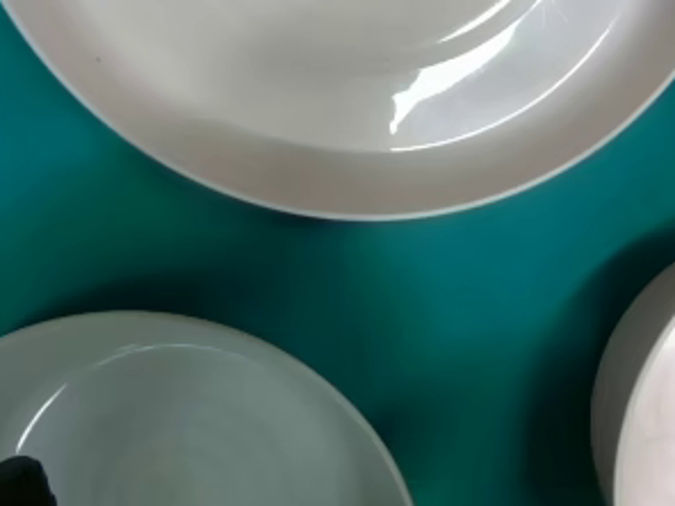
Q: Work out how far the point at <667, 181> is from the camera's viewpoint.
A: ~7.6 inches
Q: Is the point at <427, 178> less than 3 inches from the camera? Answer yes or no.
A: no
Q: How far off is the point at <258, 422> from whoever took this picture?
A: ~7.7 inches
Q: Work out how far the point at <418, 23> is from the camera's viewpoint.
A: ~7.3 inches
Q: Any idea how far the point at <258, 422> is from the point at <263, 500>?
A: ~0.9 inches
